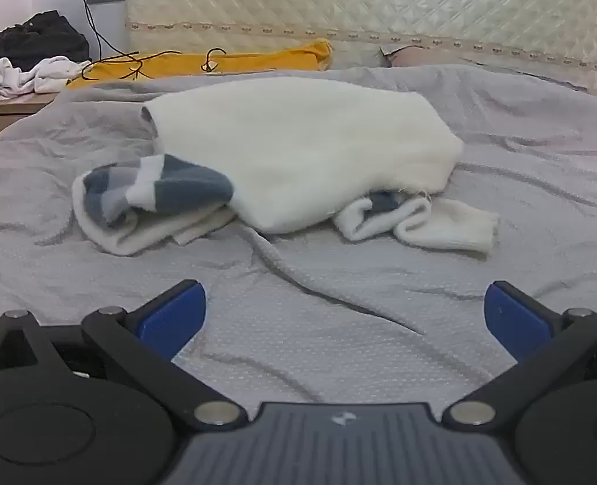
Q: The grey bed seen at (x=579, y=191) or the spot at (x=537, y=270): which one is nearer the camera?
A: The closer one is the spot at (x=537, y=270).
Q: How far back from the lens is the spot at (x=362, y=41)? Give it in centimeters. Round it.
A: 103 cm from the camera.
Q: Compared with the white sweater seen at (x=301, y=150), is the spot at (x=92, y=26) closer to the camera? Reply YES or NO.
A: NO
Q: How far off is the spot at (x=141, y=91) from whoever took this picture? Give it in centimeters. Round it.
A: Roughly 77 cm from the viewpoint.
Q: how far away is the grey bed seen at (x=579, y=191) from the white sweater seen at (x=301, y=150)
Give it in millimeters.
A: About 461 mm, straight-line.
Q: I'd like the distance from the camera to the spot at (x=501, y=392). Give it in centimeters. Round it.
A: Depth: 6 cm.
